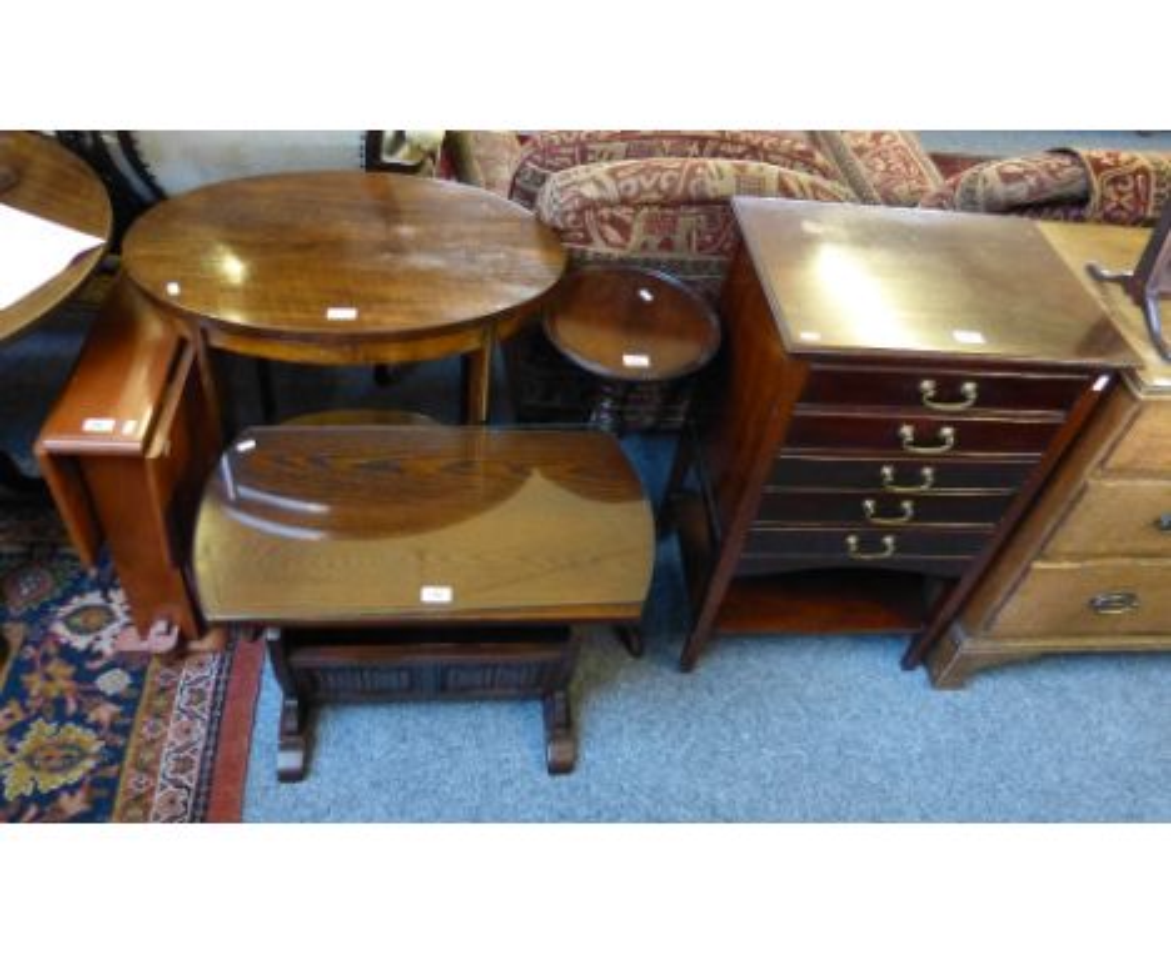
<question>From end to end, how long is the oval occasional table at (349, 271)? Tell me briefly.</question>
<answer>Looks like 0.66 meters.</answer>
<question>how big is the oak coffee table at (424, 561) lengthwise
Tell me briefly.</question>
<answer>It's about 0.67 meters long.</answer>
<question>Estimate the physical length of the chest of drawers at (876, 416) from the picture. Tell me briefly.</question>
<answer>Best guess, 0.82 meters.</answer>
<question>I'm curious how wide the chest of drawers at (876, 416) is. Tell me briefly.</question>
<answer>0.52 meters</answer>
